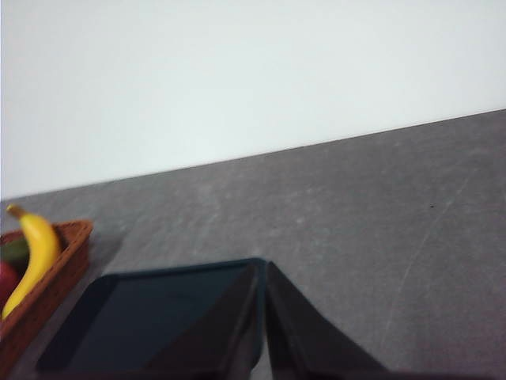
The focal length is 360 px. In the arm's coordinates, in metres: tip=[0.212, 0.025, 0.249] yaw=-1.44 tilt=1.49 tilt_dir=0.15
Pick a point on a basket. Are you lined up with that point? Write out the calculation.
Basket: at (20, 328)
Going straight down, the gripper lands: below the picture
Gap right in the picture ≈ -0.342 m
Gap up in the picture ≈ 0.212 m
Picture right, in the arm's axes = (cos(yaw), sin(yaw)) = (cos(-1.44), sin(-1.44)) = (0.130, -0.991)
Picture up, in the arm's axes = (-sin(yaw), cos(yaw)) = (0.991, 0.130)
Move = gap right × picture right + gap up × picture up = -0.342 × (0.130, -0.991) + 0.212 × (0.991, 0.130) = (0.166, 0.366) m
Goal = tip + move = (0.212, 0.025) + (0.166, 0.366) = (0.378, 0.391) m
Distance to move = √(0.166² + 0.366²) = 0.402 m
Lined up (within 0.02 m)? 0.402 ≥ 0.02, so no
